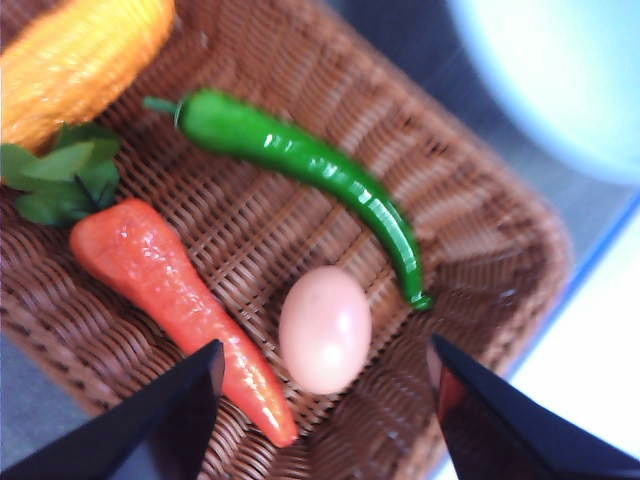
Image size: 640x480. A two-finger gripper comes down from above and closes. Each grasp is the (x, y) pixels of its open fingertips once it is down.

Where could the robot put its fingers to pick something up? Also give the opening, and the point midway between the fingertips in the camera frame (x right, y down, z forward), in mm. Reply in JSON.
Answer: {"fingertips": [[256, 339], [384, 317]], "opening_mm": 69, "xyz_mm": [-6, 47, 240]}

